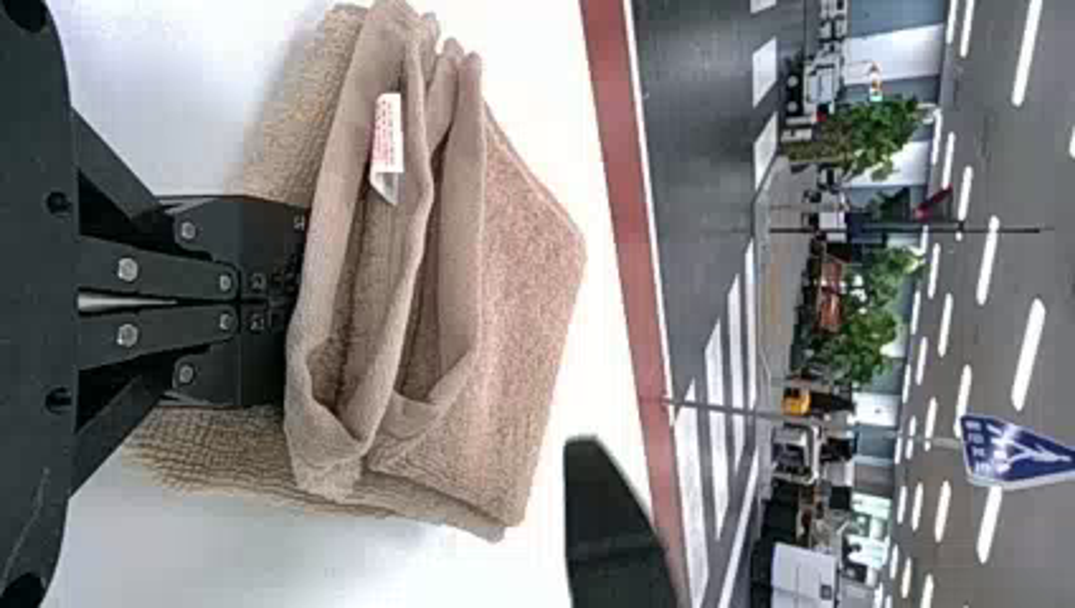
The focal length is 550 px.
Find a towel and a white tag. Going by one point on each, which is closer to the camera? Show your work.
Towel: at (521, 317), depth ~ 31.6 cm
White tag: at (389, 133), depth ~ 21.8 cm
Depths: 21.8 < 31.6
Answer: white tag
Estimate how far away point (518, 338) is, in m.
0.31
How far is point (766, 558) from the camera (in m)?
7.05
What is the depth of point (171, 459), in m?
0.20
